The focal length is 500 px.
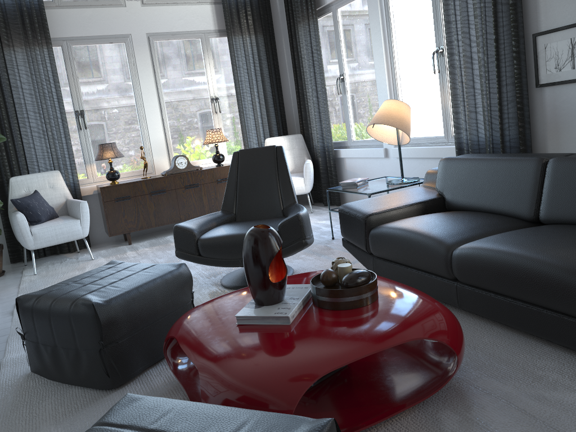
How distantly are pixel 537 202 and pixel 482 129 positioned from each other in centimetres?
119

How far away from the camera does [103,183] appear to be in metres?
5.12

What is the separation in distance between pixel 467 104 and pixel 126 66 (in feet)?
11.4

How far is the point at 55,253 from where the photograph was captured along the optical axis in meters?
4.91

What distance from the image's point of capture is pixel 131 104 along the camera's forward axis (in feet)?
17.2

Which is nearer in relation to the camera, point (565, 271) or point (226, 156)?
point (565, 271)

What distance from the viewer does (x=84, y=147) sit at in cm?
504

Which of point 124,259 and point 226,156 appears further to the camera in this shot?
point 226,156

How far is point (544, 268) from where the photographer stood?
176 cm

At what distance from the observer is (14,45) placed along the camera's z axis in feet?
15.1

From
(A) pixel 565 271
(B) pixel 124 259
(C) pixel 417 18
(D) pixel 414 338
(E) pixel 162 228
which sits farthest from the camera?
(E) pixel 162 228

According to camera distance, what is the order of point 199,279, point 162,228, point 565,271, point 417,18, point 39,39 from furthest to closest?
point 162,228 > point 39,39 > point 417,18 > point 199,279 > point 565,271

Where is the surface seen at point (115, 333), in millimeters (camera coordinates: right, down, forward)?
(-688, 550, 1990)

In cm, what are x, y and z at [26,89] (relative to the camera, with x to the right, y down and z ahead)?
(-245, -100, 467)

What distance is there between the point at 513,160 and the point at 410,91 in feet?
6.03

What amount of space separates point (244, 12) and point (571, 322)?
482 centimetres

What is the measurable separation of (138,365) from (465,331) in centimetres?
137

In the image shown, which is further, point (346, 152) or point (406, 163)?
point (346, 152)

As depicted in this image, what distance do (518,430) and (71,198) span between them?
4.40 metres

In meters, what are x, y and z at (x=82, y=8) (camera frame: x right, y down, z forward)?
(-2.04, -1.87, 4.96)

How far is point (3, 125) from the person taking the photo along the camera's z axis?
15.2 feet

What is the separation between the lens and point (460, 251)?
6.96 ft

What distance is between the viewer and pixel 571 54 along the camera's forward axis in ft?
9.36
